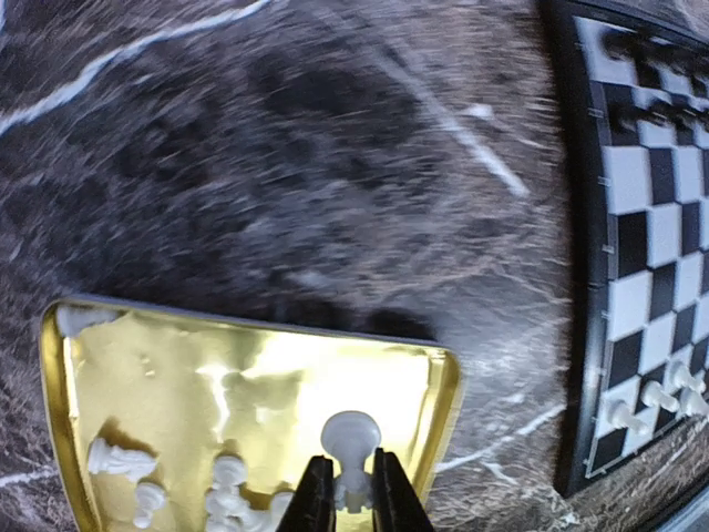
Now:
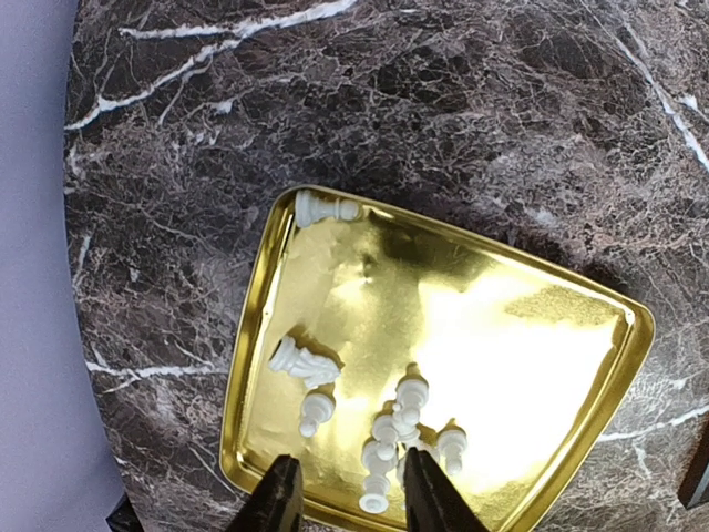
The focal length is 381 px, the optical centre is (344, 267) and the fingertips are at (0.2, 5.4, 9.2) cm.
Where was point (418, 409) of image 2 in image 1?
[231, 487]
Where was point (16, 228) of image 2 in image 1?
out of view
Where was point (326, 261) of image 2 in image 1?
[107, 362]
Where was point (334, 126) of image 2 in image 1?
[84, 224]
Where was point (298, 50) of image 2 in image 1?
[44, 143]
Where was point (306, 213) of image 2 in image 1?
[68, 325]
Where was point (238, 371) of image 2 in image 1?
[70, 473]
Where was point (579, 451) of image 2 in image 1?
[419, 485]
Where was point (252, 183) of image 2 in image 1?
[27, 293]
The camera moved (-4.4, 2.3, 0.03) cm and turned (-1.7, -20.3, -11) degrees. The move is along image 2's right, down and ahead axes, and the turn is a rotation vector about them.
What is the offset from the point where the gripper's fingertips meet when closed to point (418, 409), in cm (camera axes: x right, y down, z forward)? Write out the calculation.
In image 1: (231, 487)
Lens distortion: too large to triangulate
Estimated depth ≈ 16.2 cm
Right of the camera ≈ 3.3 cm
Down from the camera ≈ 6.4 cm
From the fingertips = (right, down, depth) - fingertips = (3.3, 6.4, 16.2) - (0.2, 5.4, 9.2) = (3.1, 1.0, 7.0) cm
Between the fingers? no
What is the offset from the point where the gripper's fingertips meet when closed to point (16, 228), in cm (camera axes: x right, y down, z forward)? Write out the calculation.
In image 1: out of view, so can't triangulate
Estimated depth ≈ 19.3 cm
Right of the camera ≈ -22.7 cm
Down from the camera ≈ -2.6 cm
From the fingertips = (right, down, depth) - fingertips = (-22.7, -2.6, 19.3) - (0.2, 5.4, 9.2) = (-22.9, -8.0, 10.1) cm
Between the fingers? no
